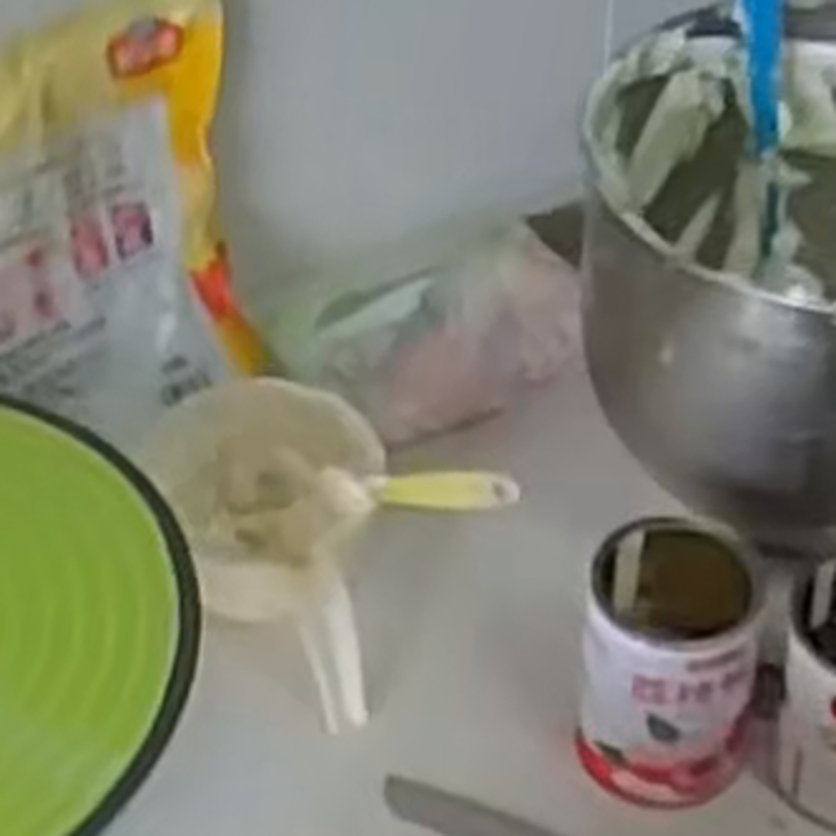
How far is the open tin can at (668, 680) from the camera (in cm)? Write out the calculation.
Endpoints: (679, 517), (658, 807)
Real size ≈ 12.5 cm
Apparent size = √((679 − 658)² + (807 − 517)²) = 291 px
Focal length ≈ 1960 px
Distance from the camera = focal length × real size / apparent size = 1960 × 12.5 / 291 = 84.2 cm
